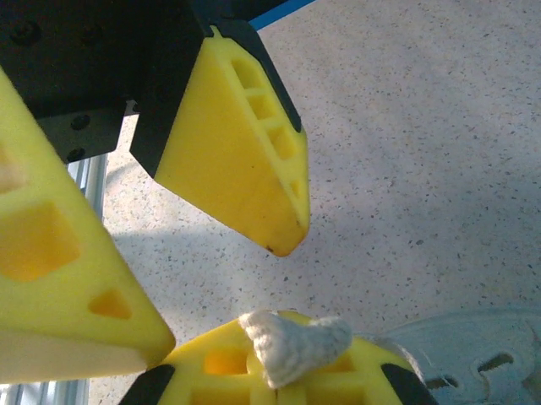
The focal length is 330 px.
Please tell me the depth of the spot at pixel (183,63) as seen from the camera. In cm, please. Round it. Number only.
10
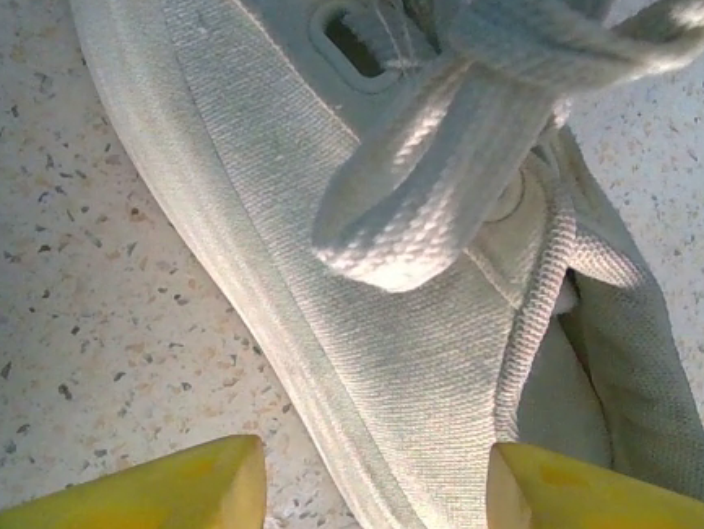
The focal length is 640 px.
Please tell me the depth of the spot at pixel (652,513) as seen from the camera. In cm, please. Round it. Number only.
7
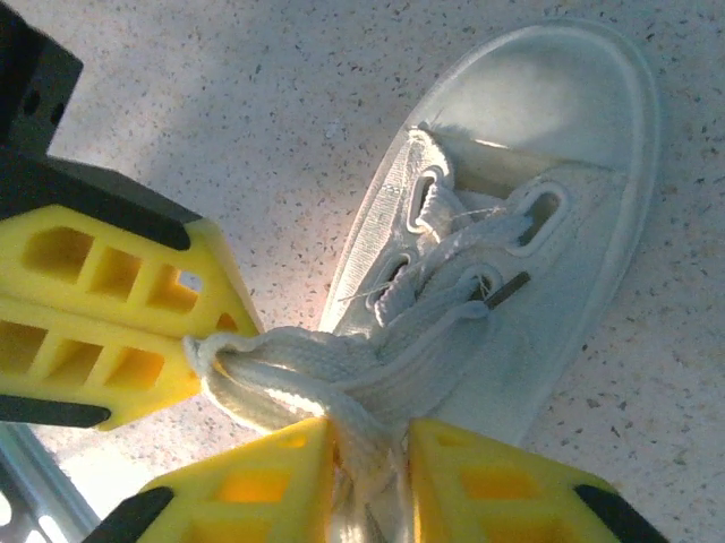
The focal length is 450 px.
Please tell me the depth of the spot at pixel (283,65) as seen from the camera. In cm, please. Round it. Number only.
24
